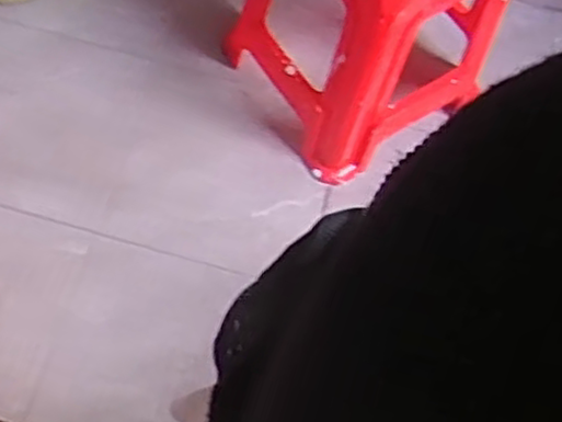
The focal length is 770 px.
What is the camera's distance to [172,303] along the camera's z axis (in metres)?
1.357

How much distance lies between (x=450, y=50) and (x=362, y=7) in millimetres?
559

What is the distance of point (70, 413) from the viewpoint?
1269mm

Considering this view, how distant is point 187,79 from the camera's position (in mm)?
1550

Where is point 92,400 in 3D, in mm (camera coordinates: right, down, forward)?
(-315, 315, 1285)

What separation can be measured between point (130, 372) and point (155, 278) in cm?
16.5

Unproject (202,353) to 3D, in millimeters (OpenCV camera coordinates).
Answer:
(-136, 243, 1329)

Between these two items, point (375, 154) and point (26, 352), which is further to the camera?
point (375, 154)

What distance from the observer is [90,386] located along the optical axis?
4.242ft

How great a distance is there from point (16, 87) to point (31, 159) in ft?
0.538

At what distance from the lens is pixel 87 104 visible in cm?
147.6

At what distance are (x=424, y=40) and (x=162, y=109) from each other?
1.946 ft

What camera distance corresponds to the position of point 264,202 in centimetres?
145.2

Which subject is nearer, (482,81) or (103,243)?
(103,243)

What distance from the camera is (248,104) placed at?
1.550 meters

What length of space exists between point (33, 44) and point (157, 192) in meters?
0.416

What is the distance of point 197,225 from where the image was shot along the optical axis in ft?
4.607

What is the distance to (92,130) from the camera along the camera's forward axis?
4.771 ft

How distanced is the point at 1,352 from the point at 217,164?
1.693 ft

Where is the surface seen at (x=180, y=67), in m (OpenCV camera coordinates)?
(-0.208, -0.296, 1.555)
